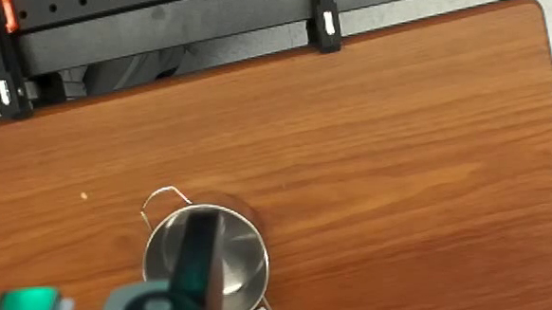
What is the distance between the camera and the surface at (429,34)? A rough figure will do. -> approximately 563 mm
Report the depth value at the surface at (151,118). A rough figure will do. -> approximately 575 mm
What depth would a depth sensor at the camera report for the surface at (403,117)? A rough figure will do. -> approximately 570 mm
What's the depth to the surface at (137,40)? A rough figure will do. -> approximately 590 mm
